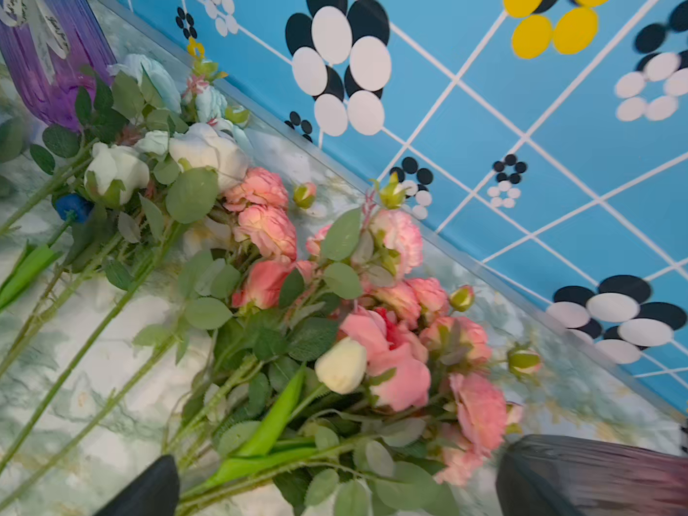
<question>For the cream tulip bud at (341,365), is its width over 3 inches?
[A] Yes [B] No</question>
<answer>[B] No</answer>
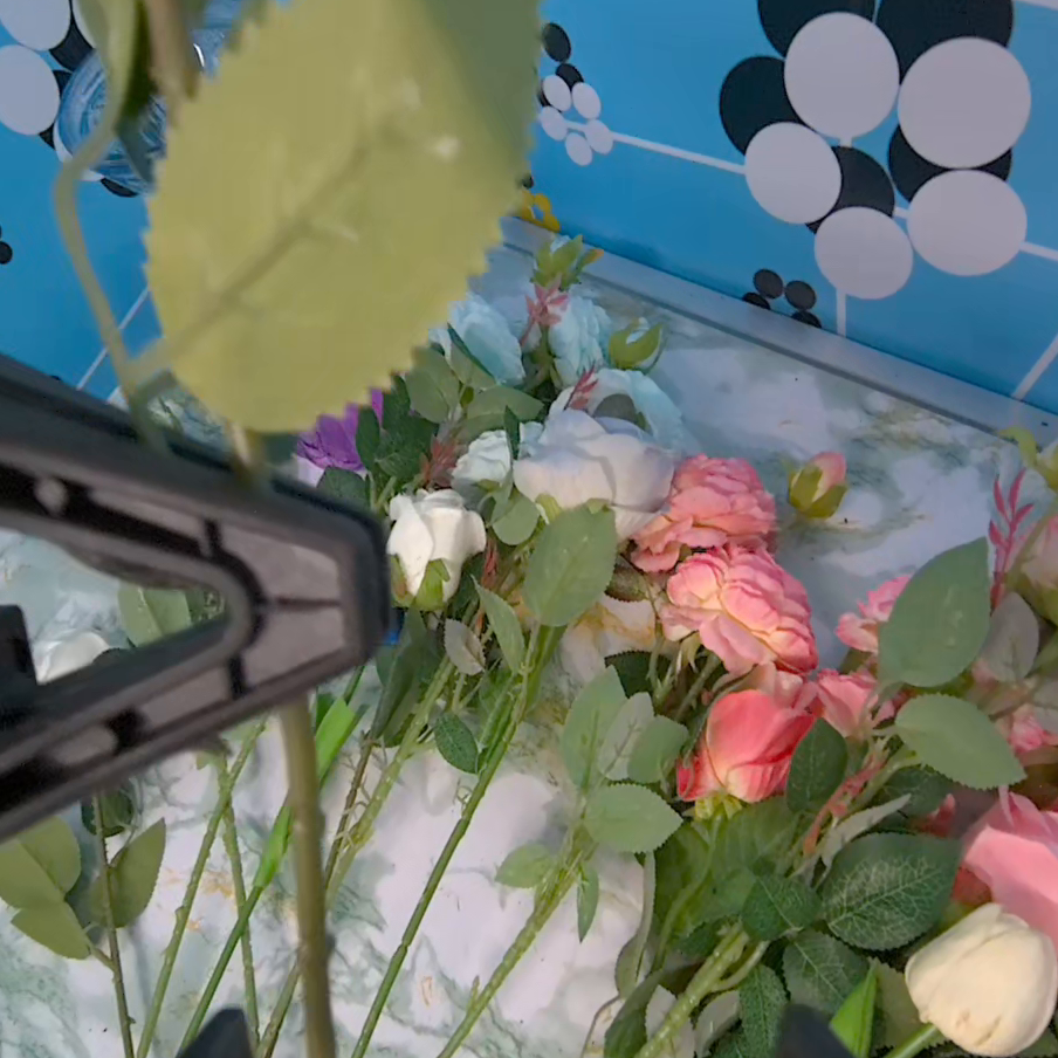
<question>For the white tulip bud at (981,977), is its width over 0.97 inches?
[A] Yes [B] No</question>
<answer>[A] Yes</answer>
